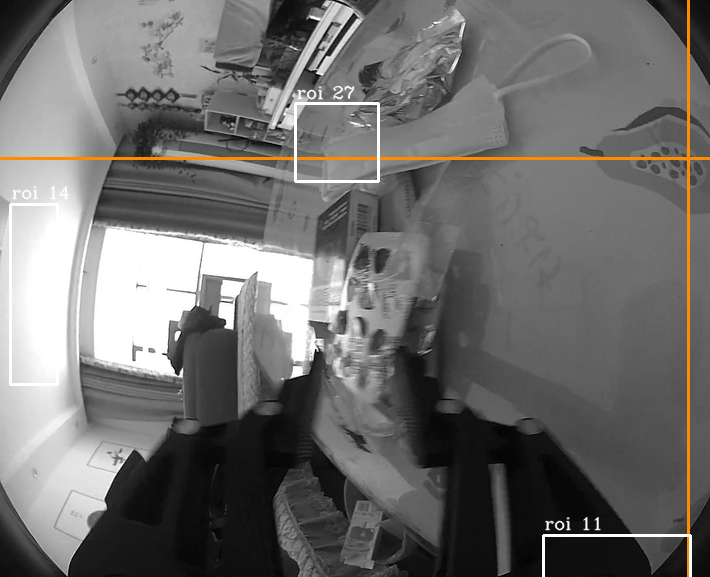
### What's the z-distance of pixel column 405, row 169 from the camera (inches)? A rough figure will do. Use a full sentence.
The depth at pixel column 405, row 169 is 6 in.

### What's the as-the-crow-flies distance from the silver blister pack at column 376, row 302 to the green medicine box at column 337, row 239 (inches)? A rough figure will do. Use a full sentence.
The actual distance between the silver blister pack at column 376, row 302 and the green medicine box at column 337, row 239 is close to 3 in.

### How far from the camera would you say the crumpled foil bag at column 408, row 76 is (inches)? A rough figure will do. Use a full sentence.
Looking through the camera, the crumpled foil bag at column 408, row 76 is about 6 in away.

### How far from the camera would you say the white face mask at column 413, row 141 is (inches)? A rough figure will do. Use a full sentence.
The picture puts the white face mask at column 413, row 141 at a depth of 6 in.

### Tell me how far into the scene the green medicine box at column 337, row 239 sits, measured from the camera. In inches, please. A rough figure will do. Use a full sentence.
The distance between the lens and the green medicine box at column 337, row 239 is 8 in.

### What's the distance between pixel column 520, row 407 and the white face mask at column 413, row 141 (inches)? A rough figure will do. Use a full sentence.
The distance from pixel column 520, row 407 to the white face mask at column 413, row 141 is 6 in.

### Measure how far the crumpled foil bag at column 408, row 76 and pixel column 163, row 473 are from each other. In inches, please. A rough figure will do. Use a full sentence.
distance from the crumpled foil bag at column 408, row 76 to pixel column 163, row 473 is roughly 10 in

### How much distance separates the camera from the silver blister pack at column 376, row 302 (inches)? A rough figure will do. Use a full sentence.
The estimated depth of the silver blister pack at column 376, row 302 from the camera is 5 in.

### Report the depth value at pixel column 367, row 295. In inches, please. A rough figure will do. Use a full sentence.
Pixel column 367, row 295 has a depth from the camera of 6 in.

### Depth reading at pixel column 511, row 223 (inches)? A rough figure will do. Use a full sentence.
The picture puts pixel column 511, row 223 at a depth of 4 in.

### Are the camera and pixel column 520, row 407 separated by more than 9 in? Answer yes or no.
no

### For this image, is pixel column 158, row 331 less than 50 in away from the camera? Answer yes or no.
no

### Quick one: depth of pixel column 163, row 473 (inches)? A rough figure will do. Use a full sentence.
The range from the camera to pixel column 163, row 473 is 2 in.

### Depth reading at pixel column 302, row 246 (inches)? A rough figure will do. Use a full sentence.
The picture puts pixel column 302, row 246 at a depth of 16 in.

